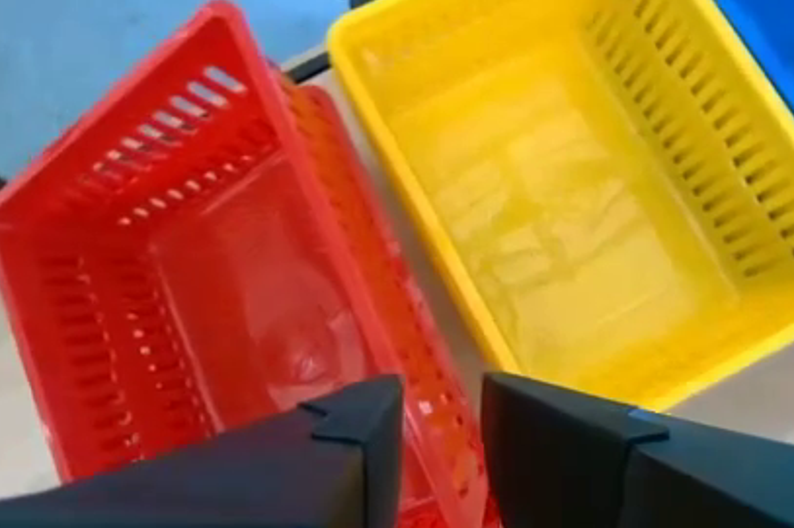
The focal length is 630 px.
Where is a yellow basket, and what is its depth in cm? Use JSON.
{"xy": [654, 244], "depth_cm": 26.1}
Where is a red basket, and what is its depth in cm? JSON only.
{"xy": [211, 295], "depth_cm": 26.7}
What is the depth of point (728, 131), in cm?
22.3
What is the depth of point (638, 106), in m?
0.262
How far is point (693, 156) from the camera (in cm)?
24.6
